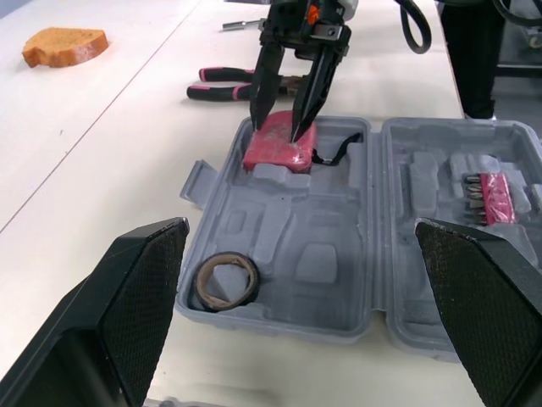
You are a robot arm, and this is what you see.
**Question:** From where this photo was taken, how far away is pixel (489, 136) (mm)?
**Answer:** 274 mm

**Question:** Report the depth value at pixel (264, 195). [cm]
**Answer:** 26.4 cm

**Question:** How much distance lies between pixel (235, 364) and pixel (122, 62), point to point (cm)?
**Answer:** 44.5 cm

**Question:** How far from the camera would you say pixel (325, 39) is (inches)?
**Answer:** 9.3 in

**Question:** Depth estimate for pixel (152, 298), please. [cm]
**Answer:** 7.4 cm

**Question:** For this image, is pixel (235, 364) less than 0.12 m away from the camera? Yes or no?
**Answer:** No

